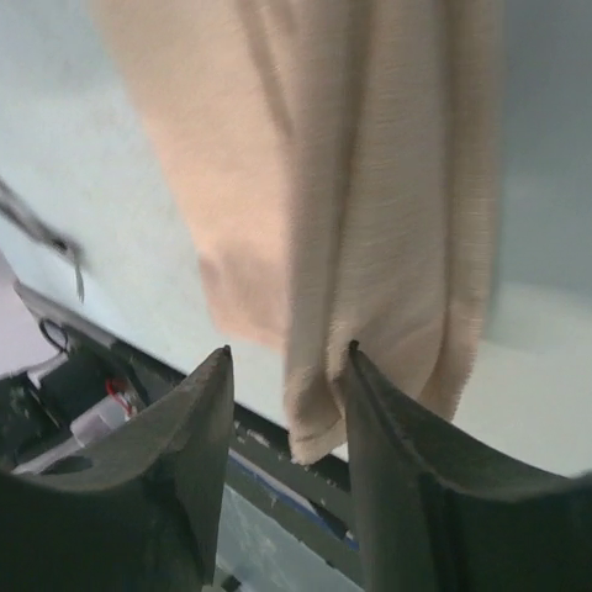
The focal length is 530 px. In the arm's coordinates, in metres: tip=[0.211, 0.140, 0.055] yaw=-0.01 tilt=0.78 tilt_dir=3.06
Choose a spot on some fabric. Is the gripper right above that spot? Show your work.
Fabric: at (317, 104)
Where the gripper would land: (387, 275)
Offset right in the image ≈ -0.014 m
Offset up in the image ≈ 0.062 m
Image right, in the arm's axes = (cos(yaw), sin(yaw)) = (cos(-0.01), sin(-0.01)) = (1.000, -0.010)
Image up, in the arm's axes = (-sin(yaw), cos(yaw)) = (0.010, 1.000)
Move = offset right × image right + offset up × image up = -0.014 × (1.000, -0.010) + 0.062 × (0.010, 1.000) = (-0.013, 0.062) m
Target = tip + move = (0.211, 0.140) + (-0.013, 0.062) = (0.198, 0.202) m
Distance to move = √((-0.013)² + 0.062²) = 0.063 m
Lined up (within 0.02 m)? 0.063 ≥ 0.02, so no
